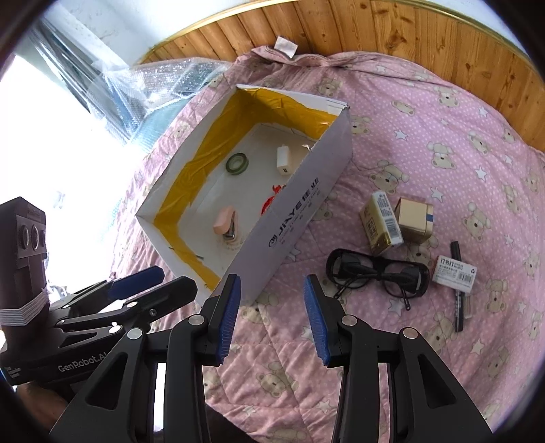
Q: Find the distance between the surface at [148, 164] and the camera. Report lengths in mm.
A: 536 millimeters.
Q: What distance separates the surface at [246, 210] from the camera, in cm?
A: 37.3 centimeters.
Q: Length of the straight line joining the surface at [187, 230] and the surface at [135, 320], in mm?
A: 332 millimeters.
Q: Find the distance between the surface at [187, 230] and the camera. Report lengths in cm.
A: 40.5 centimeters.
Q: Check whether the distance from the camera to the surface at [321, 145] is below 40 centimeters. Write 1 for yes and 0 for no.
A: 1
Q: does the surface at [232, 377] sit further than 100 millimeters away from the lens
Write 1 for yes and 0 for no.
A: 1
